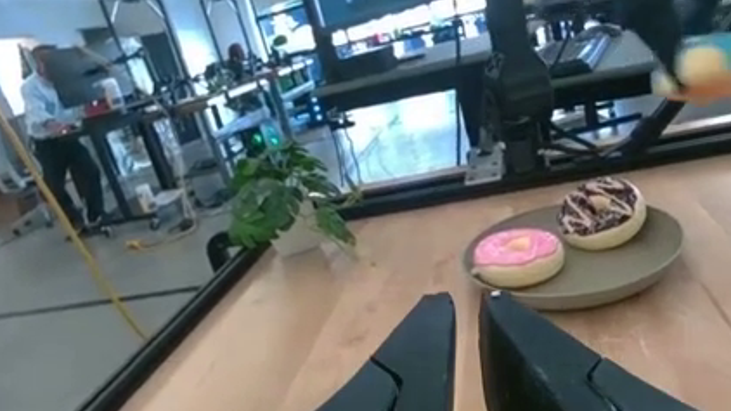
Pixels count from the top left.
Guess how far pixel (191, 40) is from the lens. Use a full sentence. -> The depth of pixel (191, 40) is 473.4 centimetres.
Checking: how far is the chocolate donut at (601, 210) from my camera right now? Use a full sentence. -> The distance between the lens and the chocolate donut at (601, 210) is 51.6 centimetres.
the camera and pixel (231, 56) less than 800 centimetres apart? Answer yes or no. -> Yes.
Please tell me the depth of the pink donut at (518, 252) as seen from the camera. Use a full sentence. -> From the viewpoint of this photo, the pink donut at (518, 252) is 49.4 centimetres away.
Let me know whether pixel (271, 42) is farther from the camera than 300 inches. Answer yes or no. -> No.
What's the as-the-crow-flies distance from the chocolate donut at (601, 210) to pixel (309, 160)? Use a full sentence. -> Measured point to point, the chocolate donut at (601, 210) and pixel (309, 160) are 38.2 centimetres apart.
